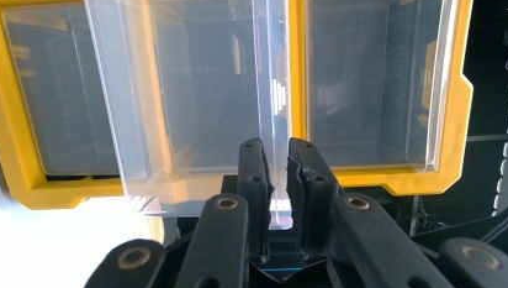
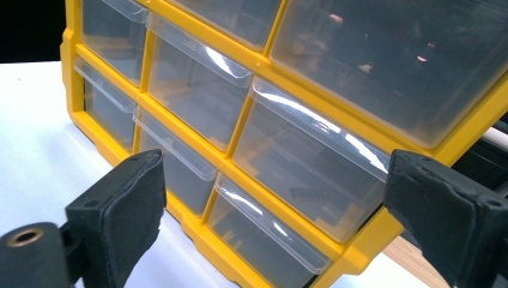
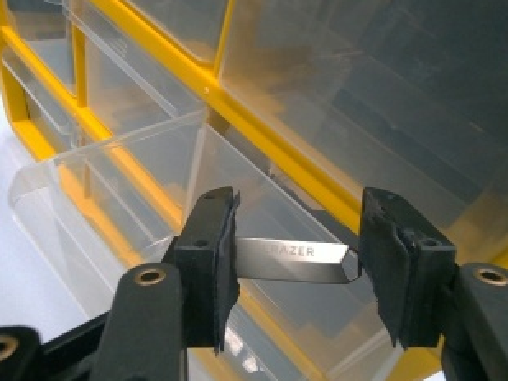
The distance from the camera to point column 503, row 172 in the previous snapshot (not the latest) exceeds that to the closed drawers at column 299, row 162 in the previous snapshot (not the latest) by 104.7 centimetres.
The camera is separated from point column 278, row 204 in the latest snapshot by 14.5 centimetres.
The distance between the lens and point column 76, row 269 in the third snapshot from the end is 25.8 centimetres.
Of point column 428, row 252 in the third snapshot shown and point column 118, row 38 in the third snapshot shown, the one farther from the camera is point column 118, row 38 in the third snapshot shown.
